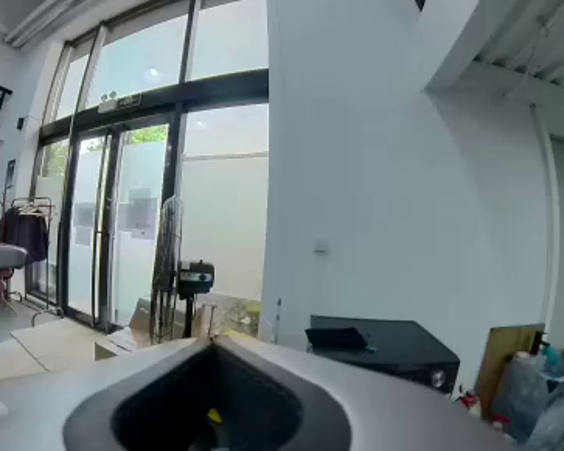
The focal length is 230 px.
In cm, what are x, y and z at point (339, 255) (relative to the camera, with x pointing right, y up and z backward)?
(36.9, -19.1, -153.8)

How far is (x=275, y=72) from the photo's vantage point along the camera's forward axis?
63.67 inches

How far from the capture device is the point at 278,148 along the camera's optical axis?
1.593 meters

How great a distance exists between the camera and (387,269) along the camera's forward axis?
1.511m

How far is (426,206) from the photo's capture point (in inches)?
59.30

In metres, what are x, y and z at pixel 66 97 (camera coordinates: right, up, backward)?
(-2.804, 1.833, -2.067)

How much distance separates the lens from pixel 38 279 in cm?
194.1

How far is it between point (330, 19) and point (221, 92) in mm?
1092

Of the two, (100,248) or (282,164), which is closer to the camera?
(282,164)

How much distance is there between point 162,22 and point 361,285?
3.375 m

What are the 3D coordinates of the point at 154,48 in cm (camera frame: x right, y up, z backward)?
(-129.6, 202.5, -199.6)

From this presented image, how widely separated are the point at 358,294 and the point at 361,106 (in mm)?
1240

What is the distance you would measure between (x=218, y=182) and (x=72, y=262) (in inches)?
77.60

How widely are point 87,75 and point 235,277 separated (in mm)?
3124

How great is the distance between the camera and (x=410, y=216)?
1.512 m

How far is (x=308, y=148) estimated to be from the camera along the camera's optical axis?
1.577 meters

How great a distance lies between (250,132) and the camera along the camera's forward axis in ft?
6.227

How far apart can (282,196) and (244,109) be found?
93.4 cm

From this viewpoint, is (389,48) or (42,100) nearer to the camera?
(389,48)

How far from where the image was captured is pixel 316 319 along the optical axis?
47.73 inches
